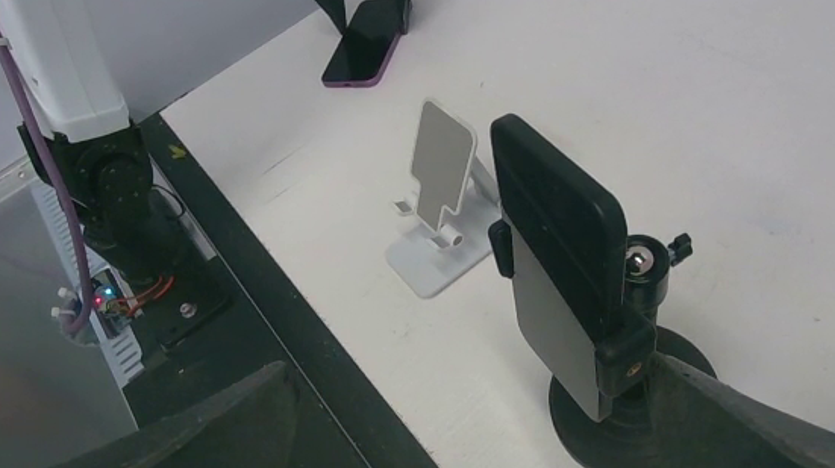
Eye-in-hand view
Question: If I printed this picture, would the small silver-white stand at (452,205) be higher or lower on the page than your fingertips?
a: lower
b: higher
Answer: b: higher

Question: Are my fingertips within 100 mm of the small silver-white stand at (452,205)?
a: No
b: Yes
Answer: a: No

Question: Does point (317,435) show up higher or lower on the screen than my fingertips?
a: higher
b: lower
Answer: b: lower

